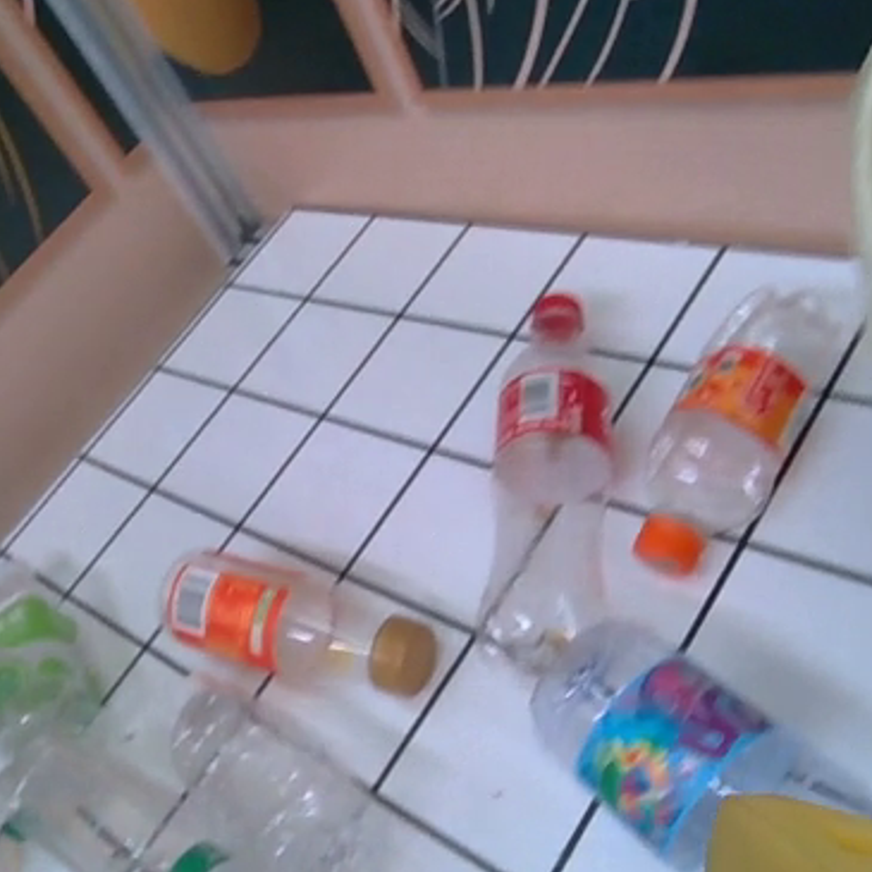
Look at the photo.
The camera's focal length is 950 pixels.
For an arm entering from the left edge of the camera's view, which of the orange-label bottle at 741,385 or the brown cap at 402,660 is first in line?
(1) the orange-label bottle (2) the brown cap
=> 2
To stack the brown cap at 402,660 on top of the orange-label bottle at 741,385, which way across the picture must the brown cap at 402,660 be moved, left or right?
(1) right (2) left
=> 1
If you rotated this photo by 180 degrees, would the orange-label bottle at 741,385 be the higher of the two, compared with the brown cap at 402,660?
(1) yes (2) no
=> 2
